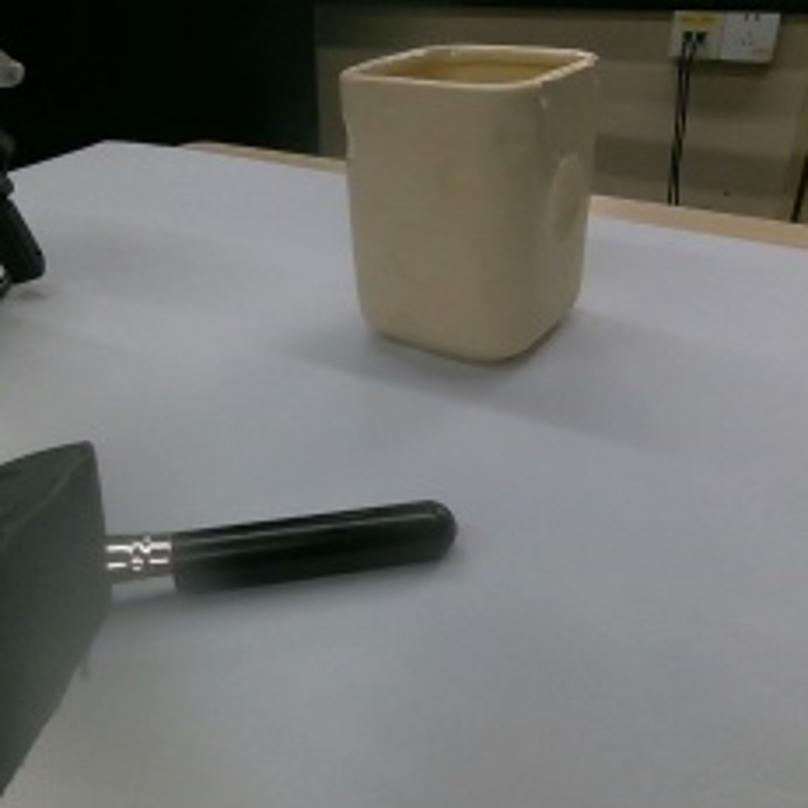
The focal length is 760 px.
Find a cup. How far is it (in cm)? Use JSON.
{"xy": [470, 117], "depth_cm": 25.3}
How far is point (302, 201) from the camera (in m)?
0.504
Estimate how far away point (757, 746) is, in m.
0.167
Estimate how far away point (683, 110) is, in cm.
138.7
